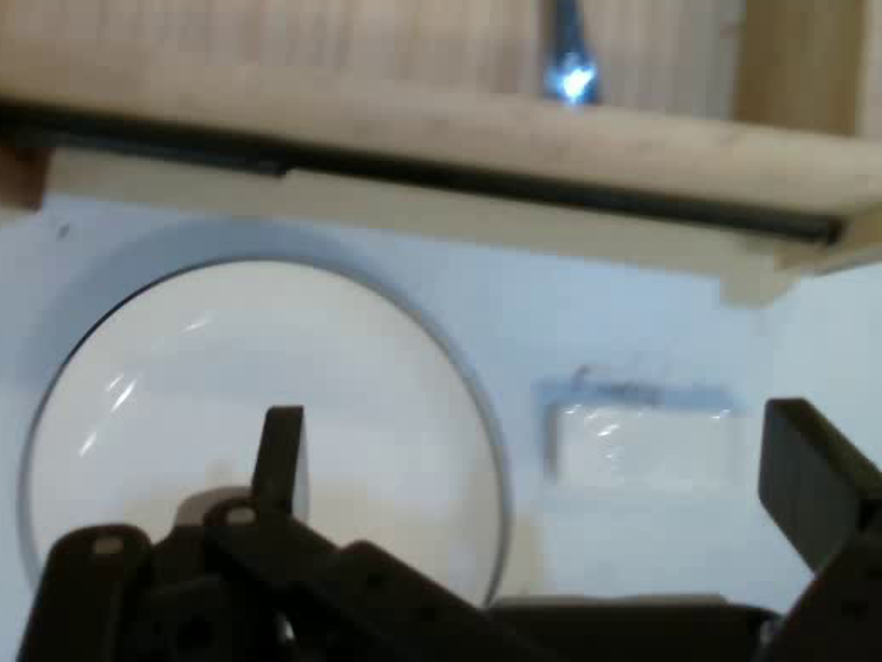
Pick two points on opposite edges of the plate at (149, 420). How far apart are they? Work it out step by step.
Physical size ≈ 17.5 cm
Edges: (48, 399), (495, 444)
Apparent size = √((495 - 48)² + (444 - 399)²) = 449 px
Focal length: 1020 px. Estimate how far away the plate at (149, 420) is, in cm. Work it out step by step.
Depth = focal length × physical size / apparent size = 1020 × 17.5 / 449 = 39.8 cm
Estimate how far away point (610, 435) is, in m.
0.399
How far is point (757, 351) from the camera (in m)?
0.403
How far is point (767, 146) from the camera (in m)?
0.307
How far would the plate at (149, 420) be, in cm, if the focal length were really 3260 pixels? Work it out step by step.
Depth = focal length × physical size / apparent size = 3260 × 17.5 / 449 = 127.1 cm
